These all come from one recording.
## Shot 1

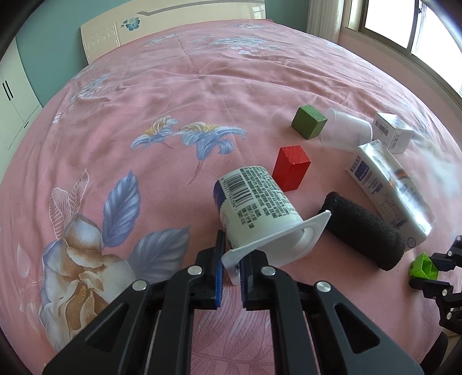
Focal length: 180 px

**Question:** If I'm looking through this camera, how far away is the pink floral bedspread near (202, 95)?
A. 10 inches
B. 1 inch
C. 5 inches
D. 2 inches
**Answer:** A

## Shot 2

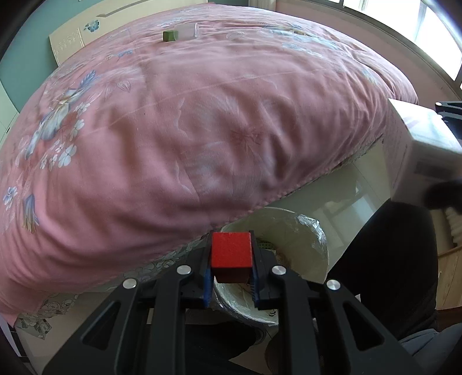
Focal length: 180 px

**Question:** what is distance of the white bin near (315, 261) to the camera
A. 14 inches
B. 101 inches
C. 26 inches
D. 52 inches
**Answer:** A

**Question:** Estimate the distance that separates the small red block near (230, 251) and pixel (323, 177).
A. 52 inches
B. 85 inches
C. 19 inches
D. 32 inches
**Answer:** D

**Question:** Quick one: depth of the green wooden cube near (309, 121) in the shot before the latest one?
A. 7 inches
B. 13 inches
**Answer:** A

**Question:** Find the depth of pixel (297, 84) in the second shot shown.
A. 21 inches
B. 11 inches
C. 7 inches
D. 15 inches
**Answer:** C

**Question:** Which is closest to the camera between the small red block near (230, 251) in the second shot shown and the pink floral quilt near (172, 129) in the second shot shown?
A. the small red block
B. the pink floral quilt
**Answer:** A

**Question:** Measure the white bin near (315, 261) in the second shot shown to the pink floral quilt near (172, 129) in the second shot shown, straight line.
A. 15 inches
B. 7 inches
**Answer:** A

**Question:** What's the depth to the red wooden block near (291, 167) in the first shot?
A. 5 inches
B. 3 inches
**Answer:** A

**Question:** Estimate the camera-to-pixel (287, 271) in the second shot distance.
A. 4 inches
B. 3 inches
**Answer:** B

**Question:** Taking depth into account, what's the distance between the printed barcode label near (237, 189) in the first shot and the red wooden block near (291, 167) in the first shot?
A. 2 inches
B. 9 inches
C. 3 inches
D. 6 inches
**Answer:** A

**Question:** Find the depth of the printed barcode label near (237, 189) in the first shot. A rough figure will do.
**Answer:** 4 inches

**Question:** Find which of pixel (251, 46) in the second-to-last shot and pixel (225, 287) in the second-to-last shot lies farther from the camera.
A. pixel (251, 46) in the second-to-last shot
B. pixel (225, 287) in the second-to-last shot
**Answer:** A

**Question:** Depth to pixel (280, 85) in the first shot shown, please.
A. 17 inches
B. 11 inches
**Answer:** B

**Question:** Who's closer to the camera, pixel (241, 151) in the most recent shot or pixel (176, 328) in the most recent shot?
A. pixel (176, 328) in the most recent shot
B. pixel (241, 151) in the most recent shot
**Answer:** A

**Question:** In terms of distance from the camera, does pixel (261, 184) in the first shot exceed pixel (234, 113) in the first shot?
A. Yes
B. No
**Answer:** B

